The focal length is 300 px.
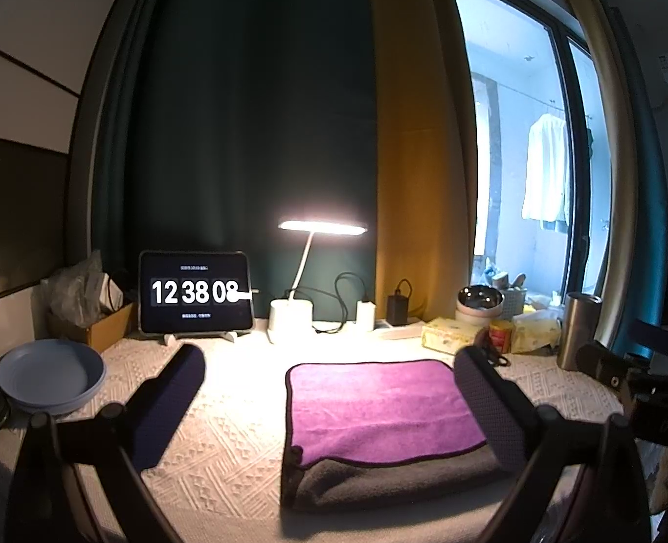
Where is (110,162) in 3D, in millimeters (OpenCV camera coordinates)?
(-508, -246, 506)

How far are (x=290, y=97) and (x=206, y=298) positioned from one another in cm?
48.9

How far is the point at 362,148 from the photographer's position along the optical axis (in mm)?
649

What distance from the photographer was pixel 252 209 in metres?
0.658

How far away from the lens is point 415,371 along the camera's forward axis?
0.515m

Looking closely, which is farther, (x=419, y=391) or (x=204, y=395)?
(x=419, y=391)

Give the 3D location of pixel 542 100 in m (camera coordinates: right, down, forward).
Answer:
(1.876, -1.500, 1.858)

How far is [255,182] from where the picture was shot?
2.113 ft

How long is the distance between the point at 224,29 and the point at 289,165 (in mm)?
417

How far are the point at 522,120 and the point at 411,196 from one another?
2.269 metres

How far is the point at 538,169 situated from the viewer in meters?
1.701

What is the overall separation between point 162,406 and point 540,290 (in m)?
3.001

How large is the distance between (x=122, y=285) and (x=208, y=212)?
285 mm

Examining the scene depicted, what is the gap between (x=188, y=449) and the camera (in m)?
0.269

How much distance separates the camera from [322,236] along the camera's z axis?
2.226ft

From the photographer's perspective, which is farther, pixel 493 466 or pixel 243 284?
pixel 243 284

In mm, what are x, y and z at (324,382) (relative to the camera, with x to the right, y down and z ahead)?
(-15, 182, 467)

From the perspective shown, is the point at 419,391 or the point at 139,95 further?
the point at 139,95

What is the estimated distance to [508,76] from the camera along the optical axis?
1.943 meters

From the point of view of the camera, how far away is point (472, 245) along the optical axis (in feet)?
2.408

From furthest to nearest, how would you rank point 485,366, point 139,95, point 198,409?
point 139,95 → point 198,409 → point 485,366

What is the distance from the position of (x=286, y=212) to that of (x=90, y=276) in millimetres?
440

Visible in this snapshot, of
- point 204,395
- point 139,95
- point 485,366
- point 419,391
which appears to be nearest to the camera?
point 485,366
